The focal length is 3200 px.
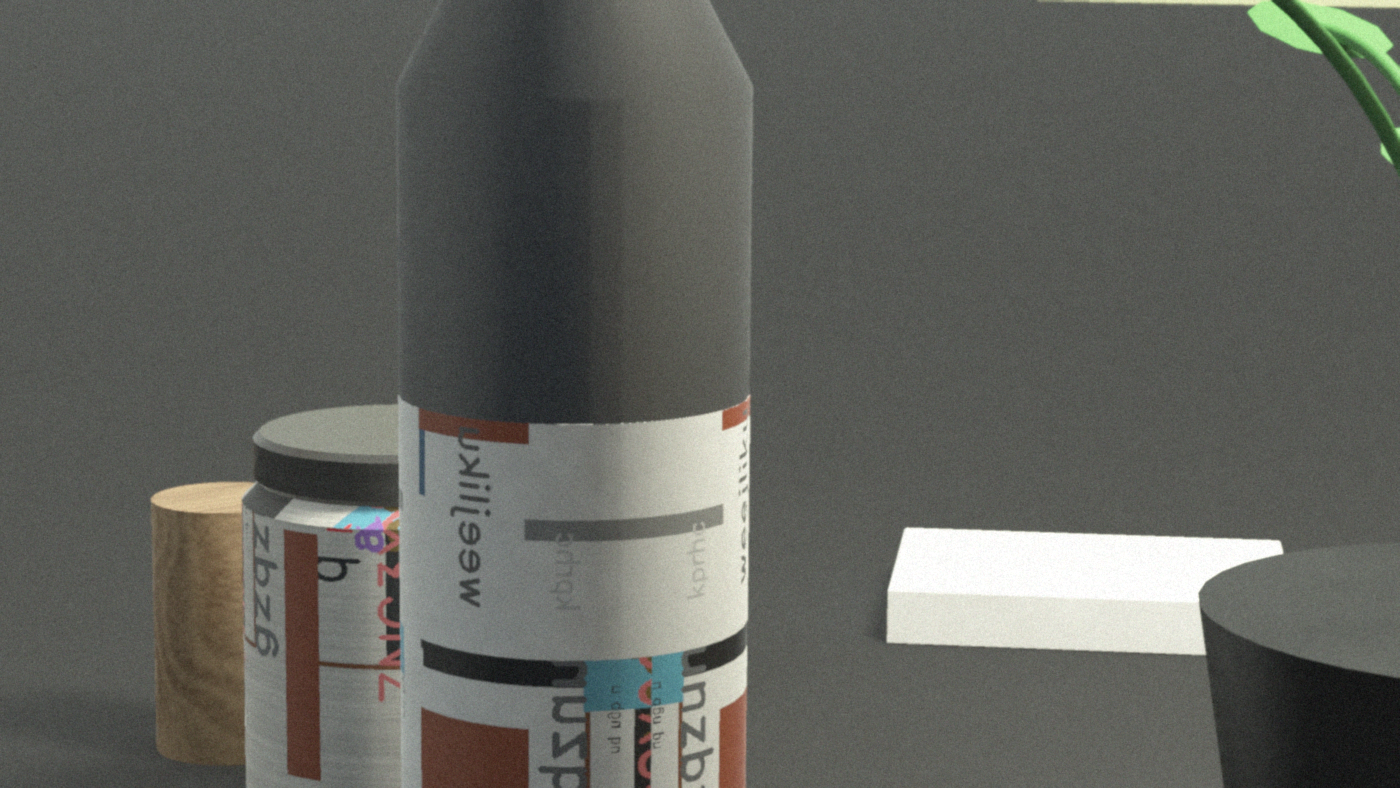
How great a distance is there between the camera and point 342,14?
192.39 inches

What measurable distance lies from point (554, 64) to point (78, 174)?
1.995 m

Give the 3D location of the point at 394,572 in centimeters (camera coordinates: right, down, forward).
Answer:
(-8.5, 5.0, 89.0)

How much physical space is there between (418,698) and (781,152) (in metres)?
2.138

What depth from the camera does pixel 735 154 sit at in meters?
0.773

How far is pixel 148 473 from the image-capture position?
146.5 centimetres

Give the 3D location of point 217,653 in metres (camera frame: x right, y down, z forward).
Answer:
(-0.152, 0.082, 1.008)

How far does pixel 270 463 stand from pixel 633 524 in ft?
0.570

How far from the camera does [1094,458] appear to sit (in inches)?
59.75

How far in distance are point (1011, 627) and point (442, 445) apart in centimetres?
43.5

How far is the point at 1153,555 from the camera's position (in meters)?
1.224

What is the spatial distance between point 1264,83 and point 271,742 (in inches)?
116.45

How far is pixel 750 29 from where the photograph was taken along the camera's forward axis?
4.616m

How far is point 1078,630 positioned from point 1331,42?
503 millimetres

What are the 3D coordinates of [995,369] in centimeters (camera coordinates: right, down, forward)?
(16.3, -1.4, 176.2)

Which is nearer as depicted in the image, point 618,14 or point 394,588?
point 618,14

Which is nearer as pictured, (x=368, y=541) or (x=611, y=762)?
(x=611, y=762)

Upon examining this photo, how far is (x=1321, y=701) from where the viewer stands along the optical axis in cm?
67.5

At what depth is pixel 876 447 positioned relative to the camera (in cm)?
154.0

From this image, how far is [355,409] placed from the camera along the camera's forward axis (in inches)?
37.69
